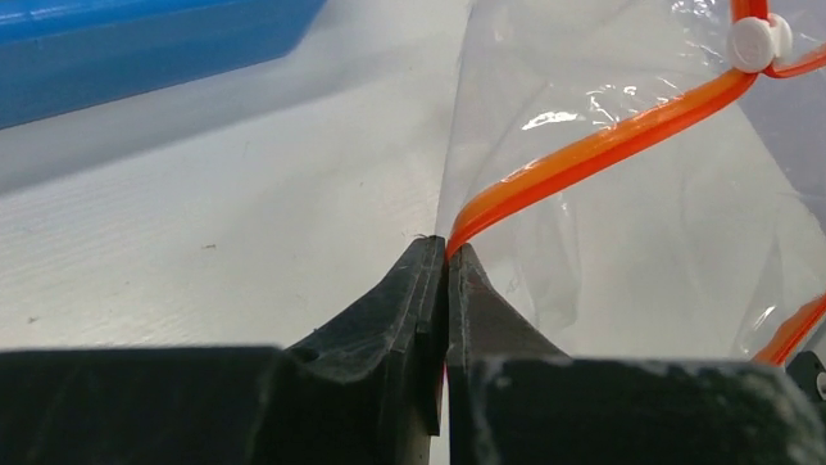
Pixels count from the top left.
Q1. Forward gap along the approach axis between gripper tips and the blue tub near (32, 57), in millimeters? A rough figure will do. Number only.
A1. 119

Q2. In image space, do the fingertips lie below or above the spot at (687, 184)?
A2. below

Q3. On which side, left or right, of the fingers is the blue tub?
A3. left

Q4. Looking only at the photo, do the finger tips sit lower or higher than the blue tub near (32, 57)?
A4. lower

